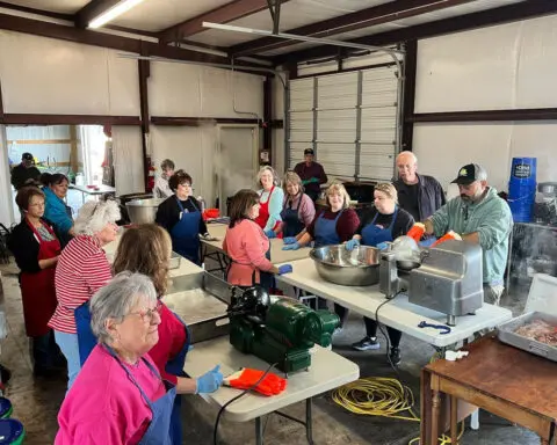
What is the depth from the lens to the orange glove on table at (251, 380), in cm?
192.2
